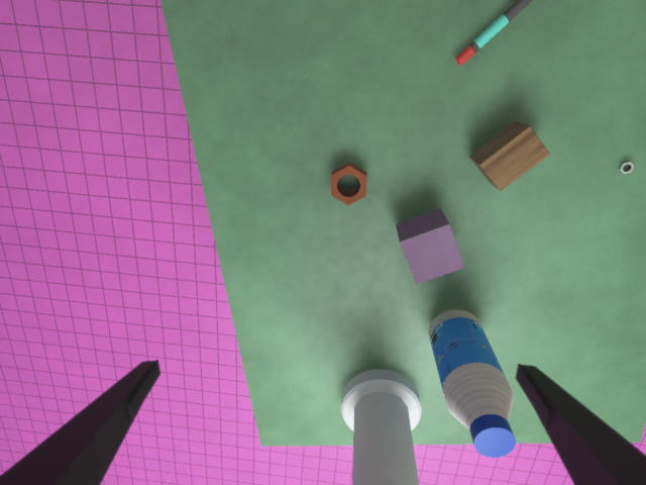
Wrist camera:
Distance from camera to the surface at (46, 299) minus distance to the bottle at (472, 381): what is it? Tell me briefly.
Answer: Around 14 cm deeper.
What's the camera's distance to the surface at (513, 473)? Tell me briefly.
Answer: Maybe 51 cm.
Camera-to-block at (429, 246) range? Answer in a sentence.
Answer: The block at (429, 246) sits about 36 cm away.
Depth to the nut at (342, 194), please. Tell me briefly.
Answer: About 38 cm from the camera.
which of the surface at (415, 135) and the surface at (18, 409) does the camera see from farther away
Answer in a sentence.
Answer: My answer is the surface at (18, 409).
